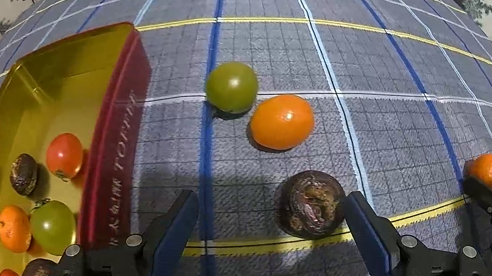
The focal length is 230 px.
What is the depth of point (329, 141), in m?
0.162
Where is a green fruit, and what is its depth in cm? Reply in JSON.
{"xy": [232, 87], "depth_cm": 14.2}
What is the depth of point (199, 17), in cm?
22.9
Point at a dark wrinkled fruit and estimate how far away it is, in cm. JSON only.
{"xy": [313, 204], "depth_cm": 11.5}
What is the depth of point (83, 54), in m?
0.157
